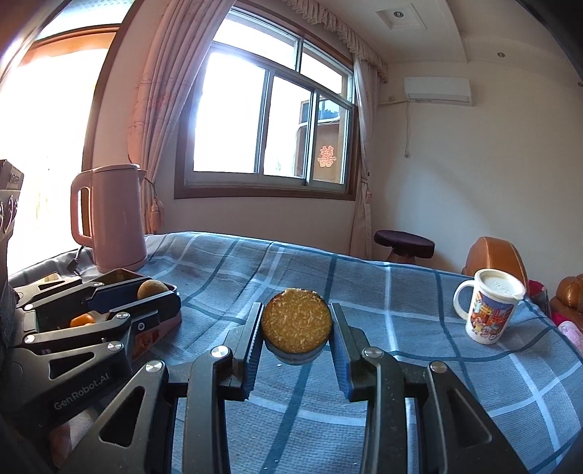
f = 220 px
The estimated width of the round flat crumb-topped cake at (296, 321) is 3.3 centimetres.
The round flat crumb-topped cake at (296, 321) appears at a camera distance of 10.0 centimetres.
